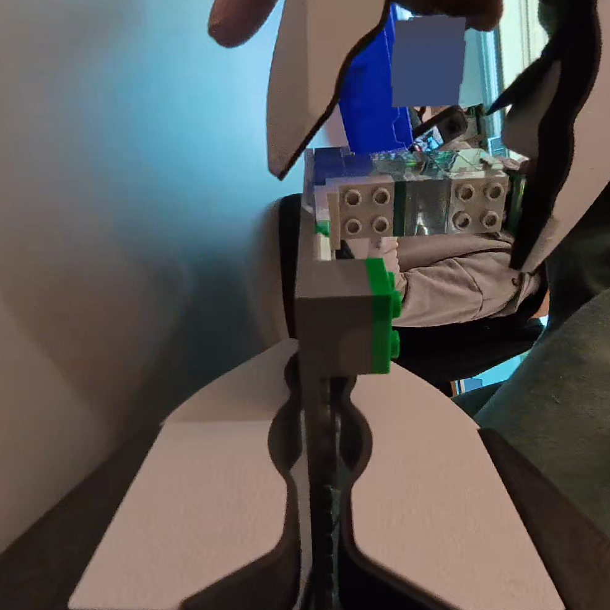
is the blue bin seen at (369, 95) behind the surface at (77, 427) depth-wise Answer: Yes
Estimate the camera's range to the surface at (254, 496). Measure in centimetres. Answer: The surface at (254, 496) lies at roughly 7.6 centimetres from the camera.
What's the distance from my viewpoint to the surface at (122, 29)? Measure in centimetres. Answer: Relative to the camera, the surface at (122, 29) sits at a depth of 17.8 centimetres.
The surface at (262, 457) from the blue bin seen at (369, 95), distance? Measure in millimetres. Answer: A string stretched from the surface at (262, 457) to the blue bin seen at (369, 95) would measure 596 millimetres.
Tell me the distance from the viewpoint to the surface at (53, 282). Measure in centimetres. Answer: From the lens, the surface at (53, 282) is about 12.0 centimetres away.
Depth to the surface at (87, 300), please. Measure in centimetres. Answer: The surface at (87, 300) appears at a camera distance of 12.9 centimetres.
